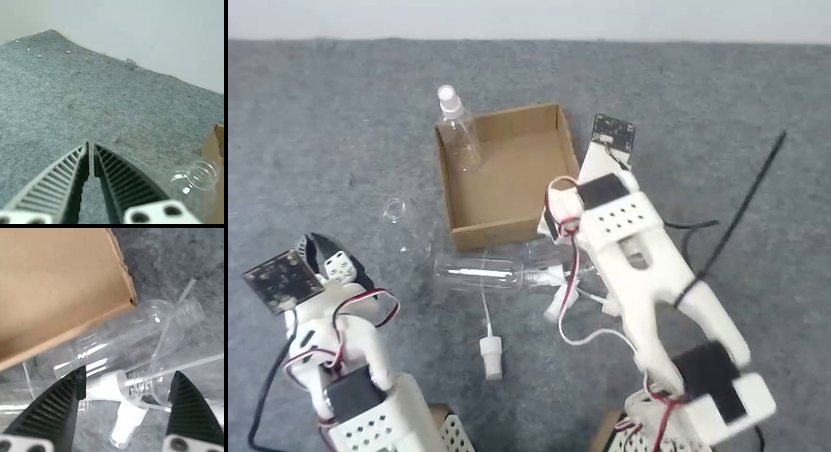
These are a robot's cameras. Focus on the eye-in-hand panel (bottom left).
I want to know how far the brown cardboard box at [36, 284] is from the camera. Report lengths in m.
0.197 metres.
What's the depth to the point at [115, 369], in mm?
192 millimetres.
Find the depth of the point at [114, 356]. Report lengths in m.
0.189 metres.
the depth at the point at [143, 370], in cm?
18.8 centimetres.
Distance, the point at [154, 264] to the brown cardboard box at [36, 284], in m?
0.109 metres.
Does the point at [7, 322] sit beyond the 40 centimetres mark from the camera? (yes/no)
No.
